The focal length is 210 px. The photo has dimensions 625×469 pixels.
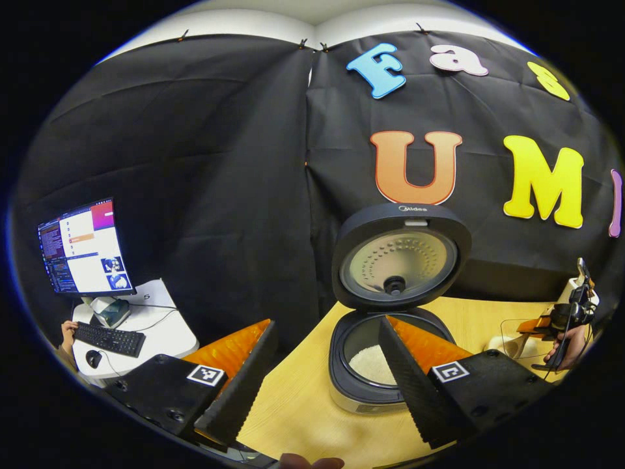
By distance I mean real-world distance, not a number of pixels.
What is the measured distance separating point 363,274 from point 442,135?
1.900 feet

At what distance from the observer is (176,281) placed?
27.26 inches

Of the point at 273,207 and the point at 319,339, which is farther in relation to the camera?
the point at 273,207

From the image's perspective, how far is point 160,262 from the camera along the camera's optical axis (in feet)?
2.122

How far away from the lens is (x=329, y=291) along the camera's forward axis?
2.995 ft

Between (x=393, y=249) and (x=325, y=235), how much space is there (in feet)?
1.896

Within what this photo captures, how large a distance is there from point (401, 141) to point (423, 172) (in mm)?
154

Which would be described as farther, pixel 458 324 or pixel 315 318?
pixel 315 318

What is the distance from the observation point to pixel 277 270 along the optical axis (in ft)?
2.778

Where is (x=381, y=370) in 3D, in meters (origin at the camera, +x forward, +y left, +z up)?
(0.290, -0.123, -0.290)

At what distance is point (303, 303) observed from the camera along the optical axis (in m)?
0.925

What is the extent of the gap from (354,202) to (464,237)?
0.525 m

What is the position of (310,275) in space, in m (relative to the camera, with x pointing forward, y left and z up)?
(0.913, 0.009, -0.212)

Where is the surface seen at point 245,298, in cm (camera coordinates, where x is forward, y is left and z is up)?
(81.6, 29.0, -30.6)

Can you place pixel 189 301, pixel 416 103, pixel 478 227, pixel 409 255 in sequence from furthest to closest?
pixel 189 301 → pixel 416 103 → pixel 478 227 → pixel 409 255

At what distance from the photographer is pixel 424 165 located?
22.33 inches

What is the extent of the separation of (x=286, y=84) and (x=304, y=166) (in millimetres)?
479

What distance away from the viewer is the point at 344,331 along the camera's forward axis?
0.323 meters

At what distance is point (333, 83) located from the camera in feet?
2.296

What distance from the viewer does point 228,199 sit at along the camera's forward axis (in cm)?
72.4

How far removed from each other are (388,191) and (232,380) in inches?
27.81

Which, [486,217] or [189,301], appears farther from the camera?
[189,301]

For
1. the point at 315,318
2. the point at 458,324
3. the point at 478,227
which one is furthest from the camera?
the point at 315,318
